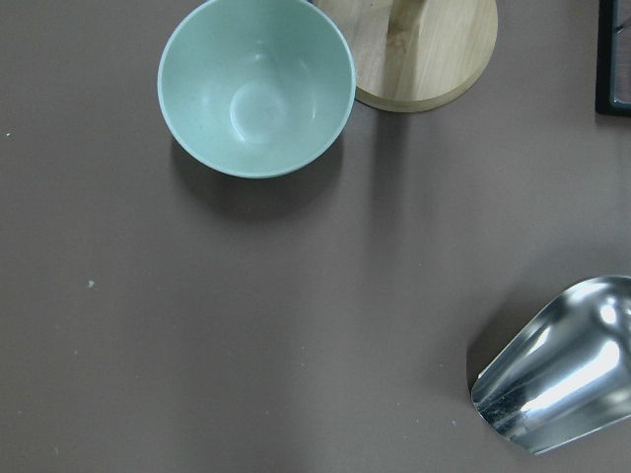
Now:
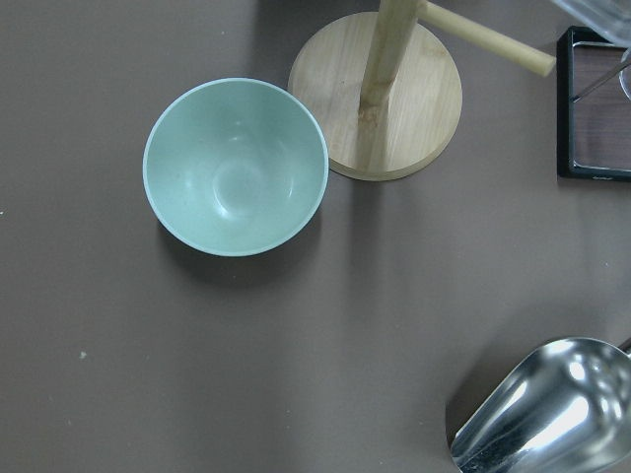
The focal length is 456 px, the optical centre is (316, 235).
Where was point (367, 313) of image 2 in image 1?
[388, 251]
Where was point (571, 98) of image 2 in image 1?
[615, 27]
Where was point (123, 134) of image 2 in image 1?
[136, 56]
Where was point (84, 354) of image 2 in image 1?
[92, 283]
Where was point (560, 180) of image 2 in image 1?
[598, 118]
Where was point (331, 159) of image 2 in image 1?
[356, 84]
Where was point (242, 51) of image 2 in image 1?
out of view
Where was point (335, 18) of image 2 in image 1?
out of view
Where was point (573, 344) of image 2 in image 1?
[606, 285]
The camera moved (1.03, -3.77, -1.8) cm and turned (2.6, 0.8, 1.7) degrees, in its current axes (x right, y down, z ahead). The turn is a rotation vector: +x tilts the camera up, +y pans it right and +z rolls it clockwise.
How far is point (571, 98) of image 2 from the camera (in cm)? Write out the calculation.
In image 1: (615, 27)
Lens distortion: small
With the camera's turn undone = (615, 27) rotated by (-2.6, -0.8, -1.7) degrees = (594, 45)
Parallax in y = 45 − 98 = -53 px
Pixels from centre = 45 − 235 = -190 px
Depth = (focal length × move down − pixels from centre × move ahead) / parallax = (456 × (-3.77) − (-190) × (-1.8)) / (-53) = (-1719.12 − 342) / (-53) = -2061.12 / (-53) = 38.9 cm
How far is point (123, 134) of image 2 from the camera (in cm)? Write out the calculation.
In image 1: (136, 56)
Lens distortion: small
With the camera's turn undone = (136, 56) rotated by (-2.6, -0.8, -1.7) degrees = (127, 84)
Parallax in y = 84 − 134 = -50 px
Pixels from centre = 84 − 235 = -151 px
Depth = (focal length × move down − pixels from centre × move ahead) / parallax = (456 × (-3.77) − (-151) × (-1.8)) / (-50) = (-1719.12 − 271.8) / (-50) = -1990.92 / (-50) = 39.8 cm
